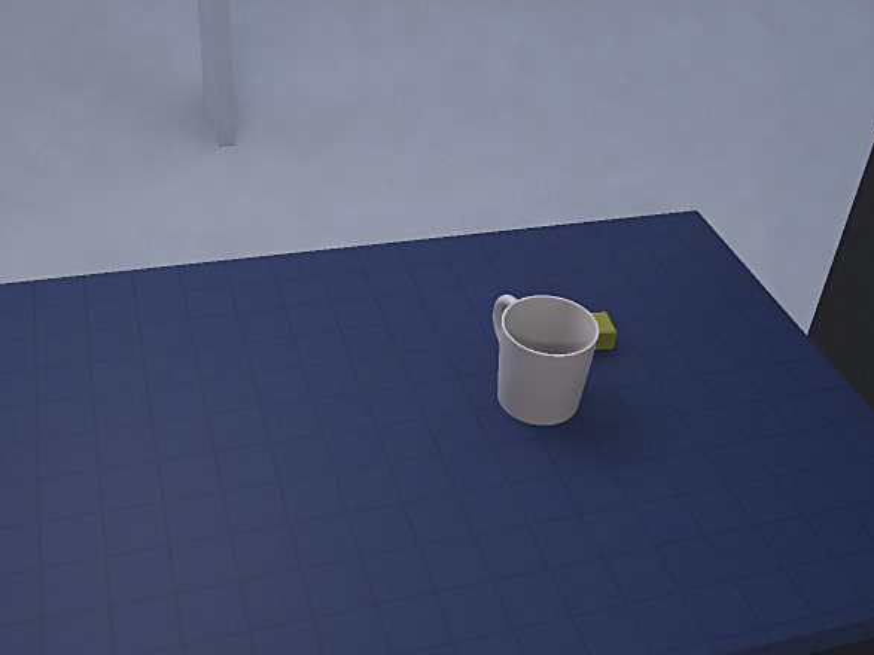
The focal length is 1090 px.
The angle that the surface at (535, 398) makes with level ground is 86°.
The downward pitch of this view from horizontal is 38°.
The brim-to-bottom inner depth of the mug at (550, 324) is 7.6 cm.
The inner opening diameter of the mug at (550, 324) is 7.5 cm.
